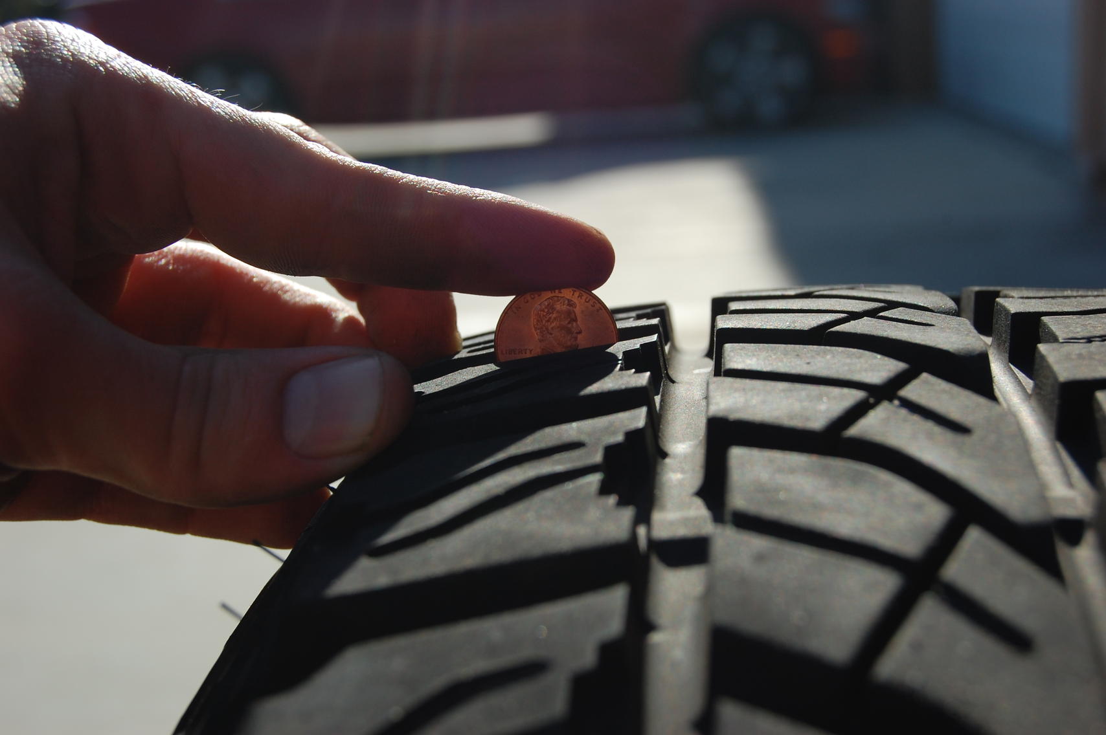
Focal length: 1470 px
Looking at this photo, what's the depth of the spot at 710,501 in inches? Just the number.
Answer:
7.4
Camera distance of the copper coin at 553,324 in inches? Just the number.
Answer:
9.1
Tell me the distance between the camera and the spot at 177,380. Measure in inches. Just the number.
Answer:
7.9
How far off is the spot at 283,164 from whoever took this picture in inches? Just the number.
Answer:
9.2
